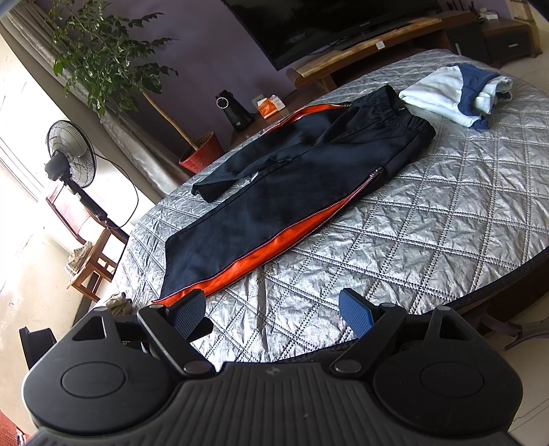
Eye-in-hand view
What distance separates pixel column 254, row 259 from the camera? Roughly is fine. 0.3 metres.
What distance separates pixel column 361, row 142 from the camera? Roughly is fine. 0.4 metres.
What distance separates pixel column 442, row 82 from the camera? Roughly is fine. 0.3 metres.
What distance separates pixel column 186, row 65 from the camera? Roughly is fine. 1.2 metres.
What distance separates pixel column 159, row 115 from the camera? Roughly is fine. 1.4 metres.
